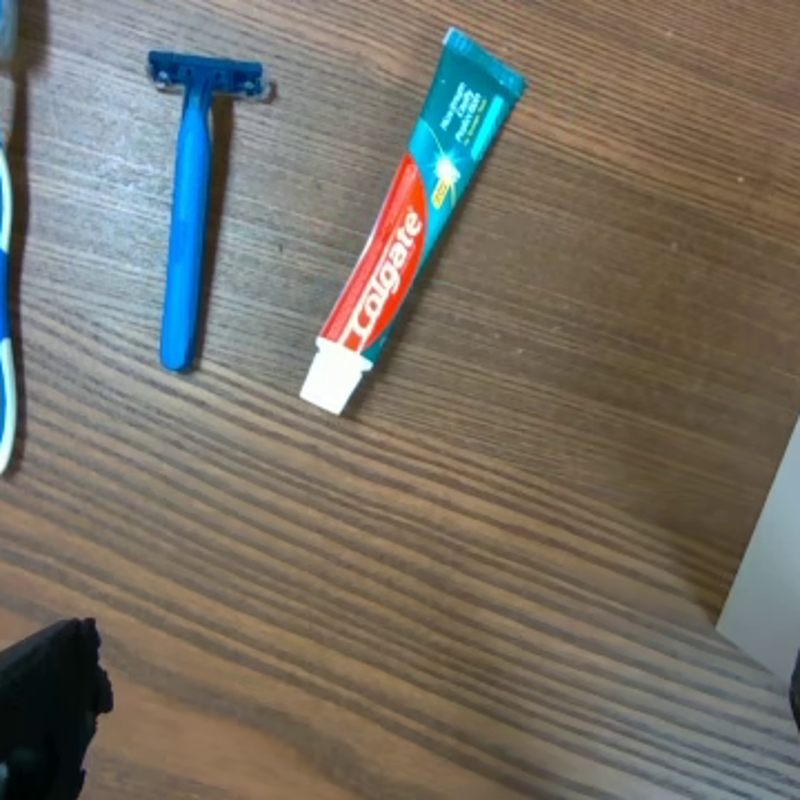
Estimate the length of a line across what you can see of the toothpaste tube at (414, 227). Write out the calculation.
True span ≈ 14.2 cm
Edges: (336, 412), (488, 54)
Span in the image = sqrt((488 - 336)^2 + (412 - 54)^2) = 389 px
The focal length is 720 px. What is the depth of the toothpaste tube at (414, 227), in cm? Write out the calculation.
Distance = focal length * true span / span in the image = 720 * 14.2 / 389 = 26.3 cm
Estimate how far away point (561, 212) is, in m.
0.274
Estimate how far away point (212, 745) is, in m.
0.269
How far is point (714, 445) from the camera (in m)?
0.279
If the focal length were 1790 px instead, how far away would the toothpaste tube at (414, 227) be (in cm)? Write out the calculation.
Distance = focal length * true span / span in the image = 1790 * 14.2 / 389 = 65.3 cm
